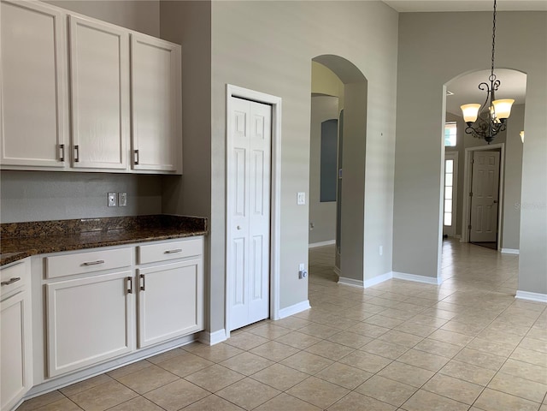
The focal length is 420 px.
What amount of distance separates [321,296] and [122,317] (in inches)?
101

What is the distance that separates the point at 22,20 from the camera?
260cm

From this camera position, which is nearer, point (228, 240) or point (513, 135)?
point (228, 240)

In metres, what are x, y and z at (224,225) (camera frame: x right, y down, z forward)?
(-0.40, 0.16, 3.45)

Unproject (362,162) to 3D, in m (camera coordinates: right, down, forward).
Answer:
(1.12, -0.54, 5.26)

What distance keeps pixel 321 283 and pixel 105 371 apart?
3153mm

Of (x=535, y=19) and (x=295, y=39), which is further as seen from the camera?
(x=535, y=19)

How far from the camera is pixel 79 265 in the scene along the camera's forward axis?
2631 mm

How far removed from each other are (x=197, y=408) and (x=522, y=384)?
2.14 metres

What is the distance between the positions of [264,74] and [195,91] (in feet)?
2.27

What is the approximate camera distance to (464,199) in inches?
378

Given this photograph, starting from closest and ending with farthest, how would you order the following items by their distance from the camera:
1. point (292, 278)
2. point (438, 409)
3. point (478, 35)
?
point (438, 409), point (292, 278), point (478, 35)

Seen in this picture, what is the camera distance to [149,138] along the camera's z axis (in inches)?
131

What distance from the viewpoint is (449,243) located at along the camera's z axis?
9.36 metres

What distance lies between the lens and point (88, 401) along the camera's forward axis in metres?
2.52

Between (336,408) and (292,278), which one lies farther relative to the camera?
(292,278)

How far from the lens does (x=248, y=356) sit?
318 cm

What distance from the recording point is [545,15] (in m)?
4.77

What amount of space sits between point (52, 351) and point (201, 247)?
4.06 feet

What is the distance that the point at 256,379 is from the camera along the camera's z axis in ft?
9.24

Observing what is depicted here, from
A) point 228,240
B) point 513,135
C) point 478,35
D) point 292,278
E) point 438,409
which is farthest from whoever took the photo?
point 513,135

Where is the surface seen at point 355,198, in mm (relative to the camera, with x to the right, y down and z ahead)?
(1045, -92, 5328)

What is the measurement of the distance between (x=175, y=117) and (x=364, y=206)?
2724 millimetres
